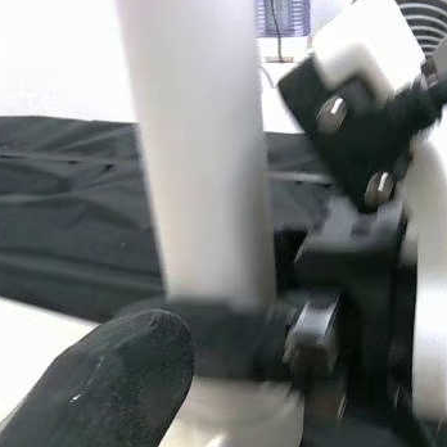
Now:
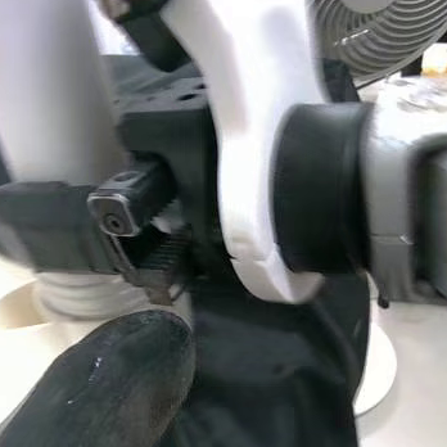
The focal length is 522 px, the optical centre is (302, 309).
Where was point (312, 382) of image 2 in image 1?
out of view
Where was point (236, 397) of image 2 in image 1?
out of view
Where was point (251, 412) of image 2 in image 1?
out of view
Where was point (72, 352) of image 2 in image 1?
on the gripper
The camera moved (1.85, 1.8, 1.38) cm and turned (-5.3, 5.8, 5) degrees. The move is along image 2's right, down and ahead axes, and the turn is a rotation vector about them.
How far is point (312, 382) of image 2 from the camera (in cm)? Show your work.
Same point in image 1: out of view, so can't triangulate
Depth: about 20.2 cm
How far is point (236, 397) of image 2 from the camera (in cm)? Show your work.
Same point in image 1: out of view, so can't triangulate
Depth: about 19.1 cm
